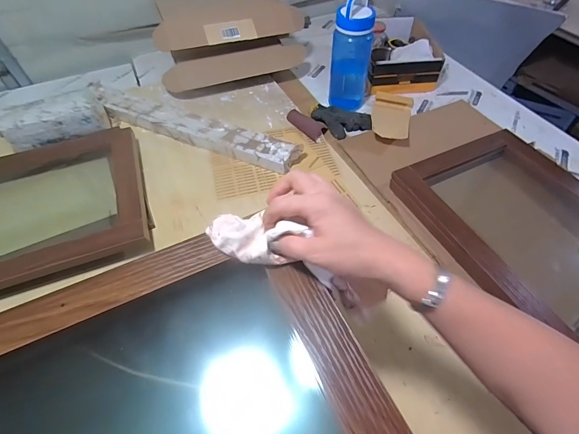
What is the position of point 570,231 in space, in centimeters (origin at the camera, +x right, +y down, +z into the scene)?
(58.9, 2.9, 67.6)

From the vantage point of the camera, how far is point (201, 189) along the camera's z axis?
0.763m

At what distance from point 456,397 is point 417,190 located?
381mm

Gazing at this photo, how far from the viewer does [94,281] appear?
33.9 centimetres

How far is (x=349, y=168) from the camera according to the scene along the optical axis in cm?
79.4

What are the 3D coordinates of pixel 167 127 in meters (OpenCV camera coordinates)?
(-0.317, -0.235, 0.851)

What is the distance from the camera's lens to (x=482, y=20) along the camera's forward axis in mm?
1309

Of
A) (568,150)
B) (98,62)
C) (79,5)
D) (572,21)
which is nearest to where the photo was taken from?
(568,150)

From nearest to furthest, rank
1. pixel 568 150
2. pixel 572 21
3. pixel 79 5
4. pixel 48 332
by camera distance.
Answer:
pixel 48 332, pixel 568 150, pixel 79 5, pixel 572 21

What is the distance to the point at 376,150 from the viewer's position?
0.893 meters

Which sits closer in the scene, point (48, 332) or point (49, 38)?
point (48, 332)

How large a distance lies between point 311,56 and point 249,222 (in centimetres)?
100.7

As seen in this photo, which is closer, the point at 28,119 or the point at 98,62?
the point at 28,119

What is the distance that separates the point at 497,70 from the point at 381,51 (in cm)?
78.8

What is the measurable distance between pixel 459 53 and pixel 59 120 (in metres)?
1.554

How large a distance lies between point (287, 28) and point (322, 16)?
1.516 ft

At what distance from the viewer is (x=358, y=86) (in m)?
0.912

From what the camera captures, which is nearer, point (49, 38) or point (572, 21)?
point (49, 38)

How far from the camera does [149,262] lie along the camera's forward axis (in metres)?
0.349

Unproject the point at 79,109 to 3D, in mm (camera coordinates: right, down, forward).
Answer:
(-517, -267, 809)

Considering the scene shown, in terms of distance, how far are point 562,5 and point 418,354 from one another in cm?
153.4

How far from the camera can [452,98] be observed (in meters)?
0.991

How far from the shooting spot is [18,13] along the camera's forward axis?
955 mm
